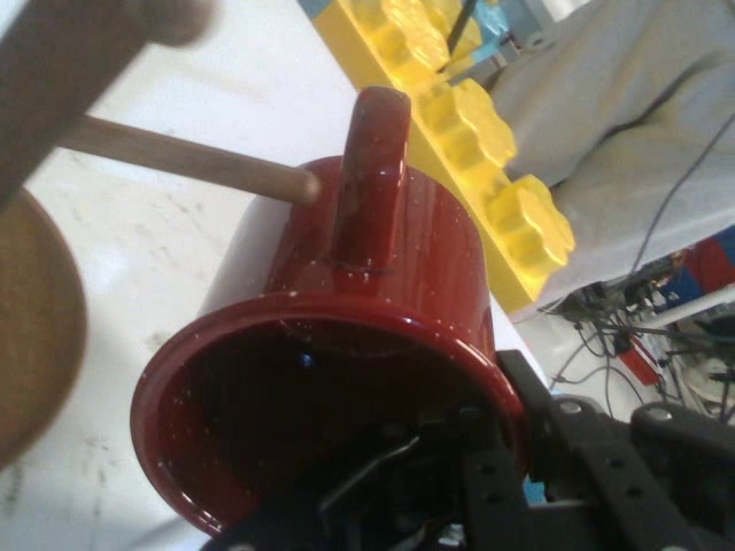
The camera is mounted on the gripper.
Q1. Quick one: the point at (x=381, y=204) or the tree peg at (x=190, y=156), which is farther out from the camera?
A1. tree peg at (x=190, y=156)

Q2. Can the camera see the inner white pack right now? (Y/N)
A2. N

